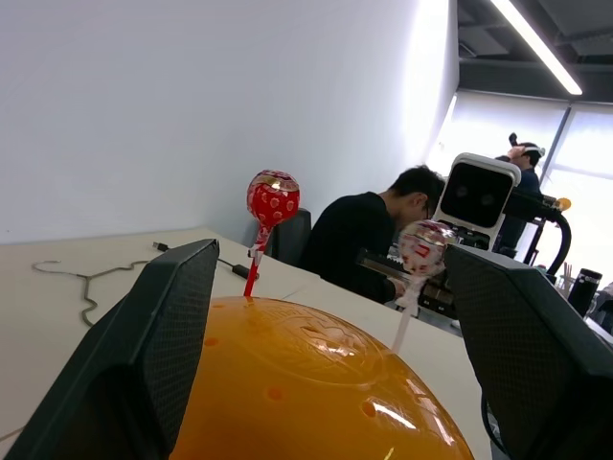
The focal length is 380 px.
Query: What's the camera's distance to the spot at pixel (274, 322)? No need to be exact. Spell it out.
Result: Thirteen centimetres.
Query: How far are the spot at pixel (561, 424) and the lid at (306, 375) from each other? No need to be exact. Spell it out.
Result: Seven centimetres.
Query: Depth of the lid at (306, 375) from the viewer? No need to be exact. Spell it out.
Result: Twelve centimetres.
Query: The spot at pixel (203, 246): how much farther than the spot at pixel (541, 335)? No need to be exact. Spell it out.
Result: Three centimetres.
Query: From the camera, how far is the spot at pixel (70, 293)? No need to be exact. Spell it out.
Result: Fifty-one centimetres.
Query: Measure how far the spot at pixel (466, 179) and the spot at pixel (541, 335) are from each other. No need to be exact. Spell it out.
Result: Twenty-two centimetres.
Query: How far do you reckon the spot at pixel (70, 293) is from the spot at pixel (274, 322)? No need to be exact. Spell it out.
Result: Fifty centimetres.
